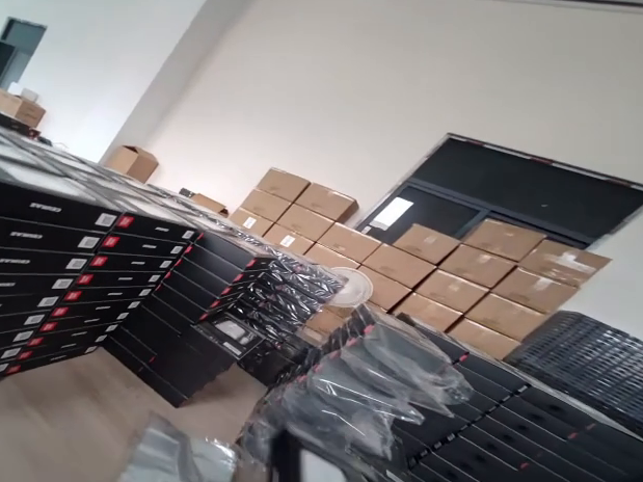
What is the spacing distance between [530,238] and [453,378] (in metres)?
2.19

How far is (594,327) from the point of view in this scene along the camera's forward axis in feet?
8.99

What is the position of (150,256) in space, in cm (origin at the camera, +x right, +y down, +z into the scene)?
(-21.5, 2.4, 38.7)

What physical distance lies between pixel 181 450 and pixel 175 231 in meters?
0.40

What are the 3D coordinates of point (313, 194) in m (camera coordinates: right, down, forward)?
(-0.078, -0.428, 2.492)

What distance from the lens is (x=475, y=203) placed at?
2.96 metres

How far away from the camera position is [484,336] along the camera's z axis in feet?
7.72

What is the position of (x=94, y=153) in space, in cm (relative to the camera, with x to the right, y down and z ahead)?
(-226.9, -124.0, 294.3)

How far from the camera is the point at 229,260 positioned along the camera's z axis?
18.75 inches

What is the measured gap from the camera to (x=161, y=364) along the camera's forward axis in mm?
471

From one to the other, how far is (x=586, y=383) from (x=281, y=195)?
7.511 ft

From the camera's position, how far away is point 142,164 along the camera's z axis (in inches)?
108.32

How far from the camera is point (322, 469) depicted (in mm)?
303

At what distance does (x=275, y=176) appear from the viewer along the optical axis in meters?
2.48

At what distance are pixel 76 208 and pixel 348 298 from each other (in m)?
1.96

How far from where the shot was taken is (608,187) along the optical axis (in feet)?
9.61

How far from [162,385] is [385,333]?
0.35 metres
